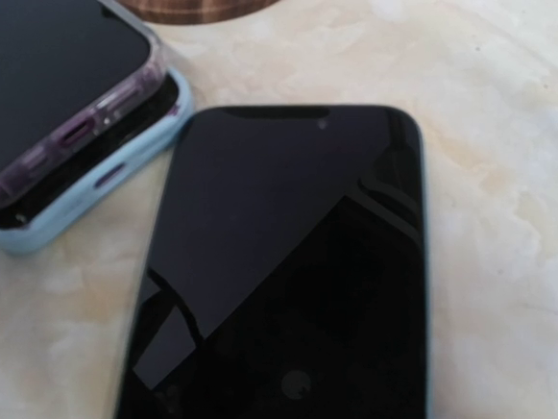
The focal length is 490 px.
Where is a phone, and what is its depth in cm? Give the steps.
Pixel: (278, 346)
Edge pixels: (141, 283), (426, 283)
Apparent size = 426 - 141 = 285 px
True size ≈ 7.1 cm
Depth = focal length · true size / apparent size = 490 · 7.1 / 285 = 12.2 cm
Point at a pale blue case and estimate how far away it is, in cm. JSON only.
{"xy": [81, 196], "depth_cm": 13.0}
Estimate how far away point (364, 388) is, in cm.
10.7
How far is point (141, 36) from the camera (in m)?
0.14
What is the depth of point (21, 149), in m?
0.12
